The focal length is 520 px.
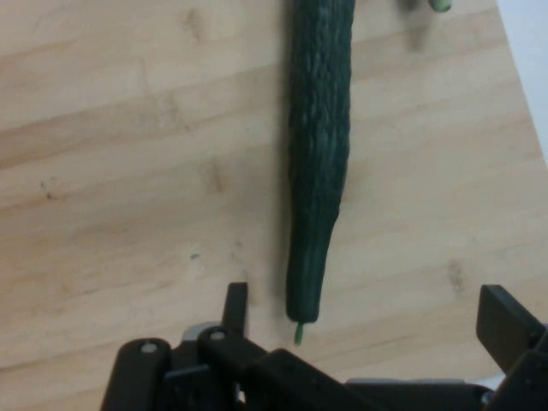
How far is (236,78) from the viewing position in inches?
12.80

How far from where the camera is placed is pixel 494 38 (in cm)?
32.2

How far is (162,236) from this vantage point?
1.049 ft

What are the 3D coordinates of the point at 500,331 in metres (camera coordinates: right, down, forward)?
(0.066, 0.037, 0.153)

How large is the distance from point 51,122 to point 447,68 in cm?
24.8

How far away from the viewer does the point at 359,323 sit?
12.33 inches

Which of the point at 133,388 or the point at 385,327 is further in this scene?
the point at 385,327

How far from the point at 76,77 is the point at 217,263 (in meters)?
0.15

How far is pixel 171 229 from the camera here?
0.32m

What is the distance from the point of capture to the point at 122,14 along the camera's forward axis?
329mm

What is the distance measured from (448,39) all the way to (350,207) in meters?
0.12

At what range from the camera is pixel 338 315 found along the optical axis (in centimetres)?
31.4

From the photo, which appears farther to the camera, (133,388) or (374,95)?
(374,95)

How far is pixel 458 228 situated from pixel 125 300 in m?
0.21

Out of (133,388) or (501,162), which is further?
(501,162)

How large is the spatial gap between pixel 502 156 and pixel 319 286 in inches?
5.40

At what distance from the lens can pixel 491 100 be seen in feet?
1.05

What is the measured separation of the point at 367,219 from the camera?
0.32 metres

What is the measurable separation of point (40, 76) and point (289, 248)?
0.19 meters

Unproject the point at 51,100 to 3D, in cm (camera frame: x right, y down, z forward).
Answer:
(-13.9, -6.5, 32.7)

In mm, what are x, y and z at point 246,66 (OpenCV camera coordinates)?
(-18, -87, 325)
